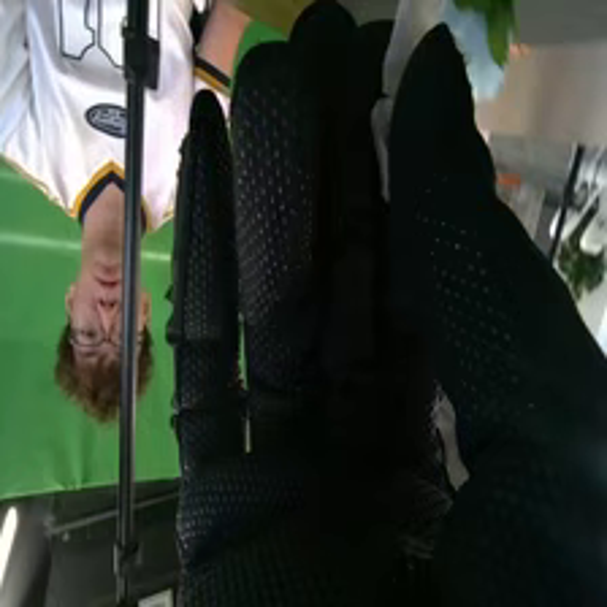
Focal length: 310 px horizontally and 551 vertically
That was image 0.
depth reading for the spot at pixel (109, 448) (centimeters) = 126.0
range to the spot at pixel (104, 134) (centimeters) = 67.0
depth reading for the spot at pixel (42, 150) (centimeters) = 64.5
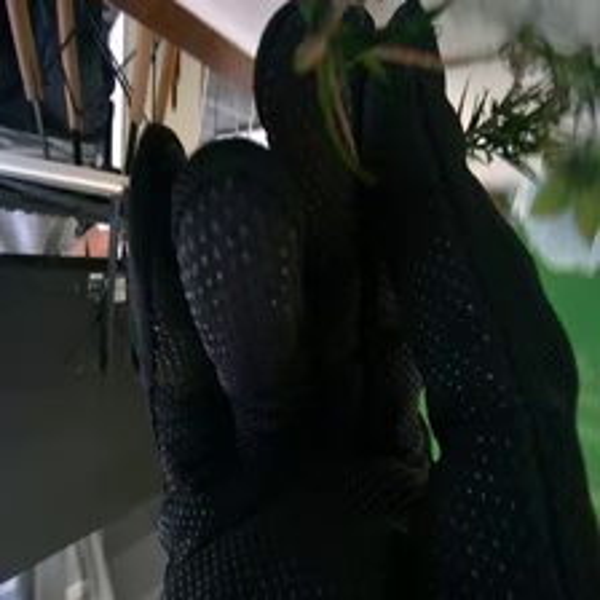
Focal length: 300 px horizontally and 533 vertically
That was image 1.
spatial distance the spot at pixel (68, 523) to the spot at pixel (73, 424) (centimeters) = 12.9
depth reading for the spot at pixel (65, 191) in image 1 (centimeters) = 60.8
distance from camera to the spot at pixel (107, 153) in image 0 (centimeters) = 68.3
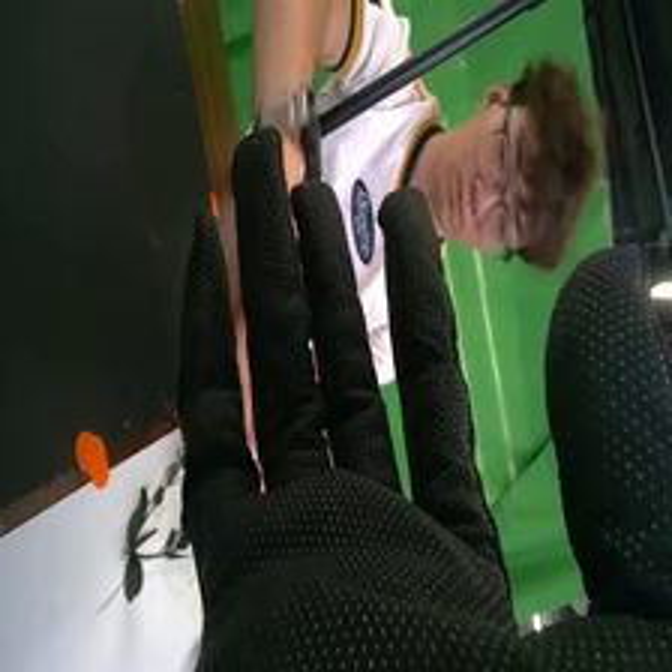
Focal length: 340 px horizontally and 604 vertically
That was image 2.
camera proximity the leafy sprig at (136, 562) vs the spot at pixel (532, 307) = leafy sprig at (136, 562)
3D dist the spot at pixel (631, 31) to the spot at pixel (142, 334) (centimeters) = 285.2
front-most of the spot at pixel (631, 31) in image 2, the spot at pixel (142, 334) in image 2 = spot at pixel (142, 334) in image 2
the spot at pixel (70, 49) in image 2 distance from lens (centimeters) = 22.7
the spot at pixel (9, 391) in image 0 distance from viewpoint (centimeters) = 107.6
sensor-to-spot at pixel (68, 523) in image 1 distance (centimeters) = 66.1
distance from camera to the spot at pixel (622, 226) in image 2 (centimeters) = 209.3
